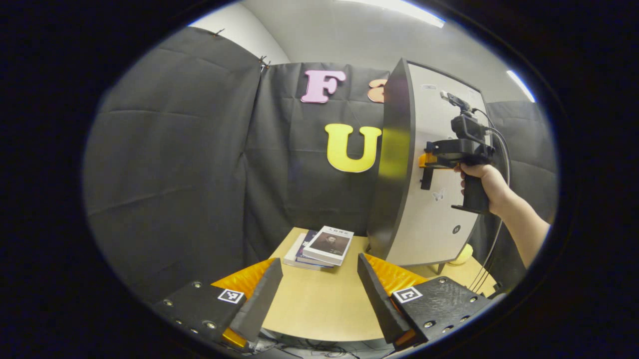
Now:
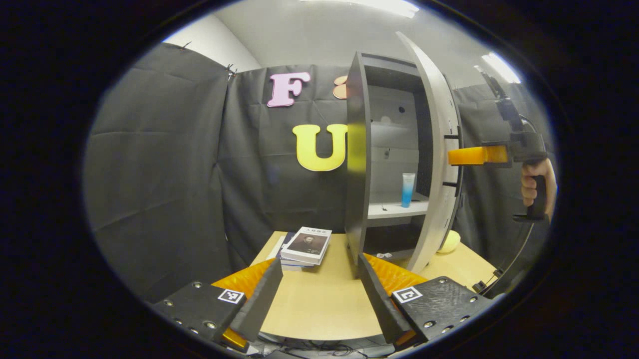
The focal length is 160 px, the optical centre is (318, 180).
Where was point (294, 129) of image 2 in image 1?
[327, 127]
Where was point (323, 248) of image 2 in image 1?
[346, 249]
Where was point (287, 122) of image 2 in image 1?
[319, 120]
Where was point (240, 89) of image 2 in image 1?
[274, 81]
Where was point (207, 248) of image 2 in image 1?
[223, 238]
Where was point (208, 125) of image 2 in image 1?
[239, 114]
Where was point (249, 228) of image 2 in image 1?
[269, 222]
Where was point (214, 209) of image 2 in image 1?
[235, 200]
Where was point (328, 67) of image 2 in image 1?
[363, 68]
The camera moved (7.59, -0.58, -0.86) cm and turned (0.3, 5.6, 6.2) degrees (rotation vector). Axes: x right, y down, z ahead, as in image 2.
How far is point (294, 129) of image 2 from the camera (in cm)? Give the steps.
Match in image 1: (327, 127)
Lens distortion: too large to triangulate
Depth ≈ 101.1 cm
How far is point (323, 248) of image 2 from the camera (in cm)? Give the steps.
Match in image 1: (346, 249)
Lens distortion: too large to triangulate
Depth ≈ 68.1 cm
